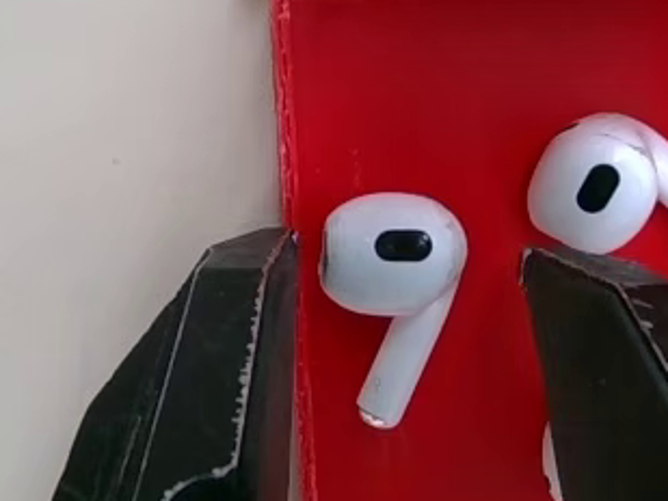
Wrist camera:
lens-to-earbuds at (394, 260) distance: 9.6 cm.
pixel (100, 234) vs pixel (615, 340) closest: Pixel (615, 340).
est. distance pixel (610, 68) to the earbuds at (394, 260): 3.8 cm.
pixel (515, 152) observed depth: 10.7 cm.
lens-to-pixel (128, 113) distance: 10.4 cm.
